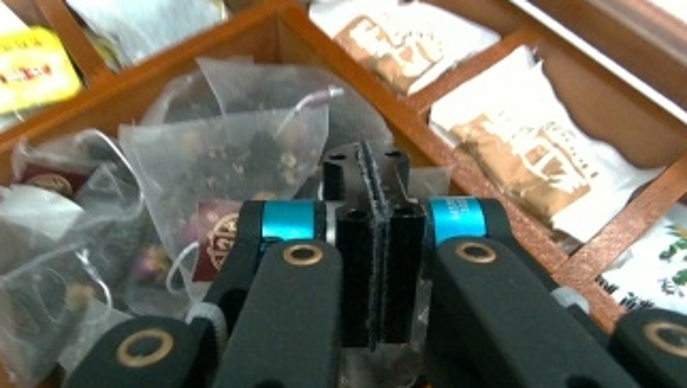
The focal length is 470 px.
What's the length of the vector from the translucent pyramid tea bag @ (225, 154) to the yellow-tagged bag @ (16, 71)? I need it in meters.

0.077m.

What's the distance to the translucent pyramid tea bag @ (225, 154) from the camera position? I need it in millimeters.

128mm.

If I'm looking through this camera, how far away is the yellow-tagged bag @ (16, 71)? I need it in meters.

0.142m.

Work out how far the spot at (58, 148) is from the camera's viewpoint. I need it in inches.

5.2in.

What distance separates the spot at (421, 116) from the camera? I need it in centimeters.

13.9cm.

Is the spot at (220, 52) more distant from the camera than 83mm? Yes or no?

Yes.

